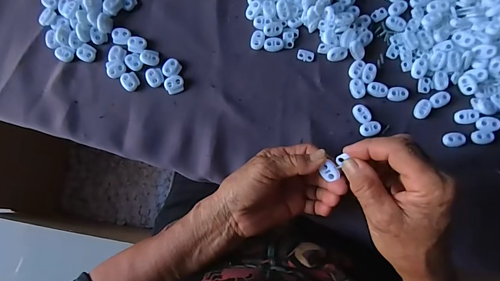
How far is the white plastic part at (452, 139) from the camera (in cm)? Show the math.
Edge pixels: (442, 140), (466, 139)
Actual size ~ 2.6 cm
Apparent size = sqrt((466 - 442)**2 + (140 - 139)**2) = 24 px
Focal length ~ 330 px
Depth = focal length * actual size / apparent size = 330 * 2.6 / 24 = 35.8 cm
